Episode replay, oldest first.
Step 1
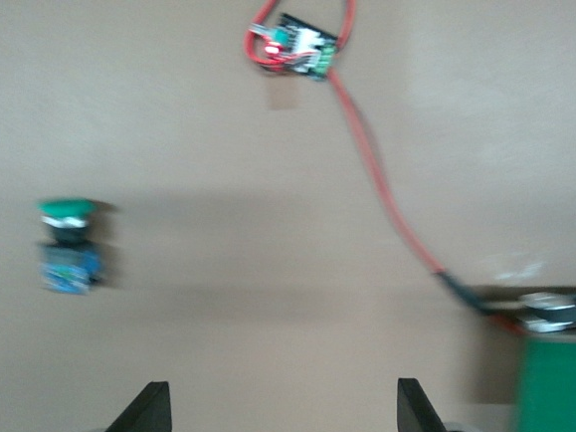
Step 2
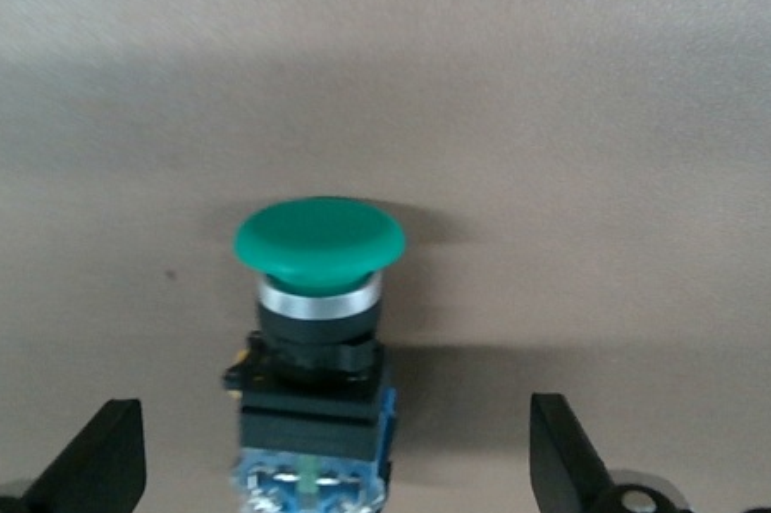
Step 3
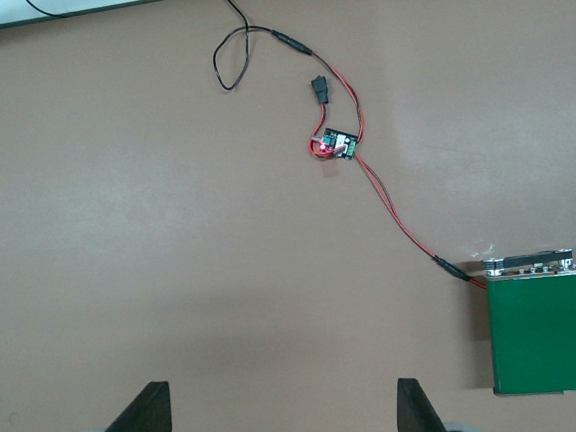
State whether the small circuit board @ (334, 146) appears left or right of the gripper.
Right.

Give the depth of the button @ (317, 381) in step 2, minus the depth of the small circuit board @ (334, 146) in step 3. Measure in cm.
-41 centimetres.

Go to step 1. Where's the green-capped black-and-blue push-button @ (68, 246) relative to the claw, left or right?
Left.

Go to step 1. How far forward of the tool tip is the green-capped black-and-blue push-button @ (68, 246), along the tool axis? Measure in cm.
16 centimetres.

